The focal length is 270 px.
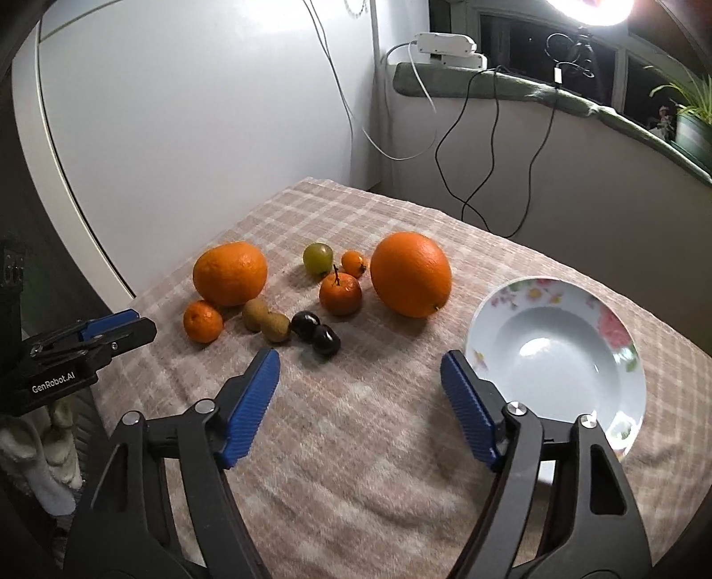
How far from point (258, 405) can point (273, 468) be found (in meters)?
0.108

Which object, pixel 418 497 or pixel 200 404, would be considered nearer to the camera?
pixel 200 404

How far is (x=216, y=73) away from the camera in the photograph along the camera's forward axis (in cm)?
25.8

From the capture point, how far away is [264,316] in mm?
223

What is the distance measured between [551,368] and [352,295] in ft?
0.599

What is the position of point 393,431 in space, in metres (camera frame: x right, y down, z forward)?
(0.024, 0.103, 0.167)

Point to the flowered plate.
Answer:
(628, 356)

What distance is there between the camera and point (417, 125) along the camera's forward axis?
535mm

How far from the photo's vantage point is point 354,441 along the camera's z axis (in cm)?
16.3

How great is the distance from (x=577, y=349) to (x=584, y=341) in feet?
0.037

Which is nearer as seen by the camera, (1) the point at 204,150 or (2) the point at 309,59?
(1) the point at 204,150

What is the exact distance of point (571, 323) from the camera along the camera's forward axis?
0.191 meters

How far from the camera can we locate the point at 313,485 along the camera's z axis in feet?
0.461

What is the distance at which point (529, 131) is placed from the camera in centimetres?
38.6

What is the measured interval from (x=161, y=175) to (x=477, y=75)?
0.563 m

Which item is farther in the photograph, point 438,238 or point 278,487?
point 438,238

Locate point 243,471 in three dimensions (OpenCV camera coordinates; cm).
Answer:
(-8.0, 13.2, 14.6)

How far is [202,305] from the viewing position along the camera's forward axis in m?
0.221
